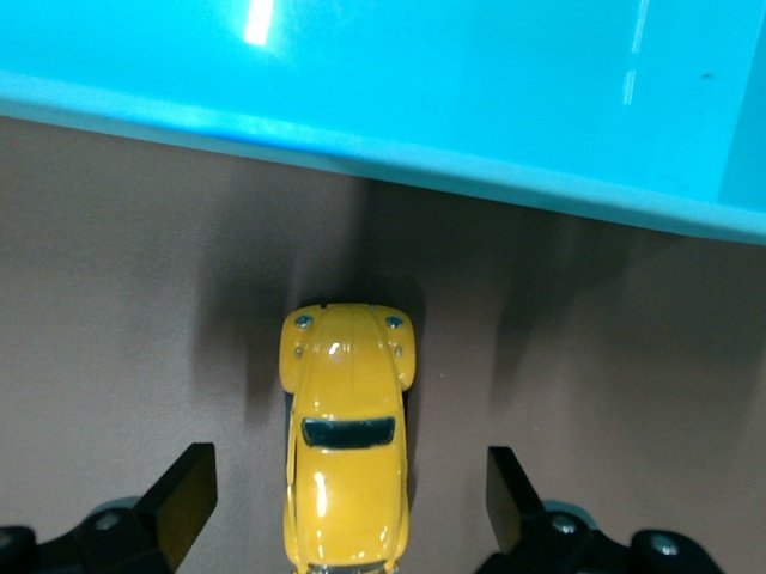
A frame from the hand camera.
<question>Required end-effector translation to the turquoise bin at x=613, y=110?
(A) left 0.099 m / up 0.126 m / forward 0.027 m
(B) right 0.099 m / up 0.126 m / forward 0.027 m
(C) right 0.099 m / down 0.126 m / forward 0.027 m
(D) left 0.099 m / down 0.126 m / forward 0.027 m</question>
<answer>(B)</answer>
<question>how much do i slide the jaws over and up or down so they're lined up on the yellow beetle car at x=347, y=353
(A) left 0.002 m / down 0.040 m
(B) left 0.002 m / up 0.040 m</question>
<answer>(B)</answer>
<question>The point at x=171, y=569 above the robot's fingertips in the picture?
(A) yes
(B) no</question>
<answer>(B)</answer>
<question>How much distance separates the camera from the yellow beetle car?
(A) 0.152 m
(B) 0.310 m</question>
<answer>(A)</answer>
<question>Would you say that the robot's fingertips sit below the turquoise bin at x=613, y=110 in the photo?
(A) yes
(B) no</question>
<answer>(A)</answer>
